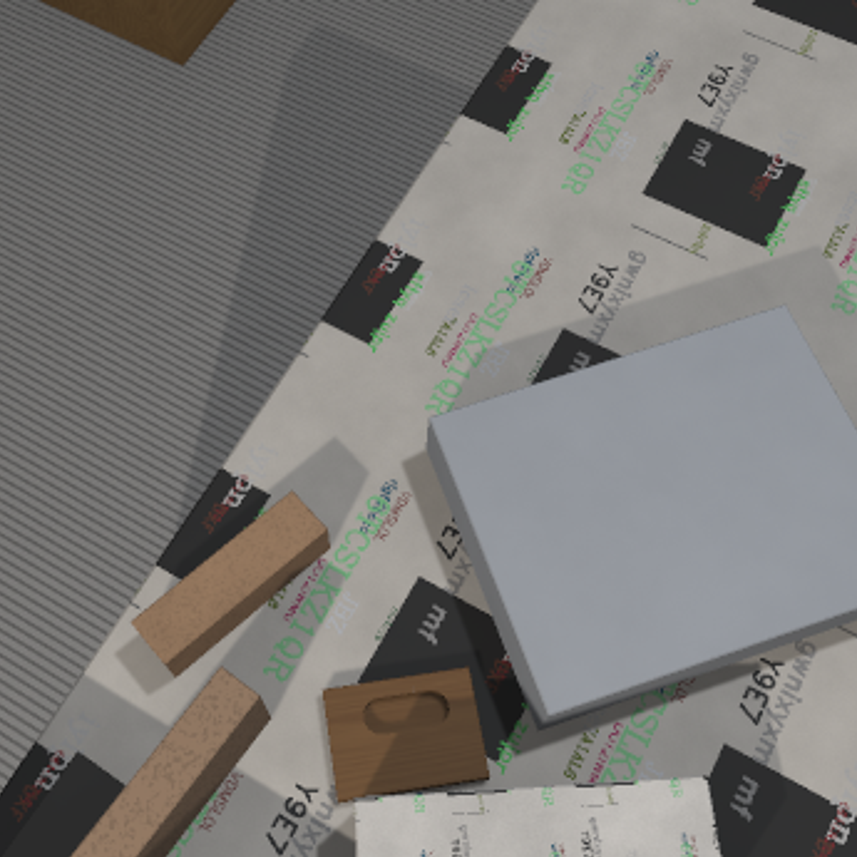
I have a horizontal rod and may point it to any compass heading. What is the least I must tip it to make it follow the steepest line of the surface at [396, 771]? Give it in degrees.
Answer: Around 0°
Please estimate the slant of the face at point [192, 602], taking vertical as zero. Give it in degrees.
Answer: Around 90°
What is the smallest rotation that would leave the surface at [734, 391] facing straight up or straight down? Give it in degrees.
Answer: Around 0°
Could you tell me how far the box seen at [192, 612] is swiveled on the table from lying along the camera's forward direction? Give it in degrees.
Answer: Around 43°
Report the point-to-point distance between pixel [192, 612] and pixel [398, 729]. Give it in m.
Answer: Around 0.11 m
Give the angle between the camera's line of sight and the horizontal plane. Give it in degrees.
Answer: Around 65°
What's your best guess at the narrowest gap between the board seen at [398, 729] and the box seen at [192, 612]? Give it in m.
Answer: Around 0.05 m
